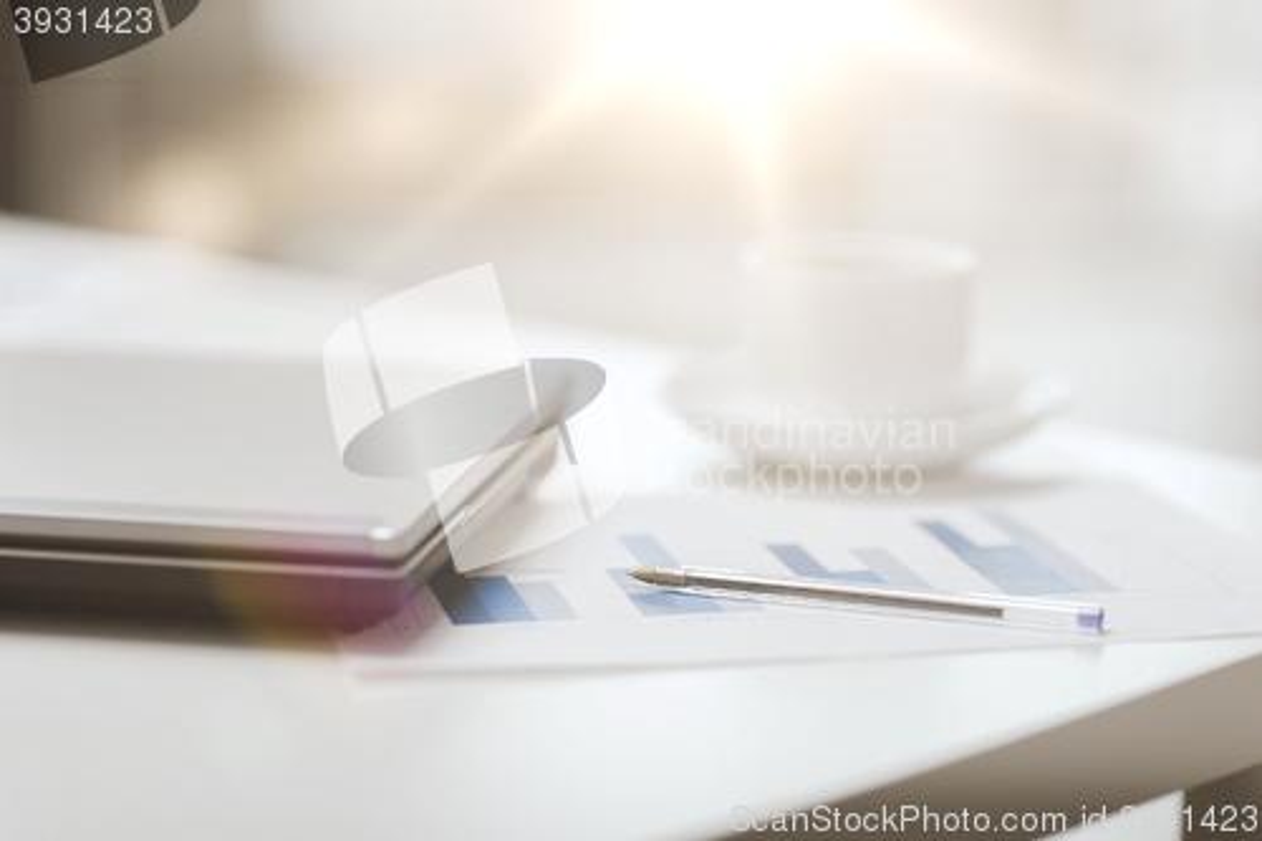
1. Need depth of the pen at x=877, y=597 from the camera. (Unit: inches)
The camera is 20.4 inches from the pen at x=877, y=597.
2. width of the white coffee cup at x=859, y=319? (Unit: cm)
About 8.3 centimeters.
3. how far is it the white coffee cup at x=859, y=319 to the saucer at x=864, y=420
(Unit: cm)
Somewhere around 3.9 centimeters.
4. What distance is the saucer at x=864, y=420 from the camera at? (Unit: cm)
The saucer at x=864, y=420 sits about 67.3 centimeters away.
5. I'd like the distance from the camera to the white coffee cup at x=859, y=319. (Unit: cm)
Roughly 66.4 centimeters.
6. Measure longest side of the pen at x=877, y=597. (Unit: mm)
It's 137 millimeters long.
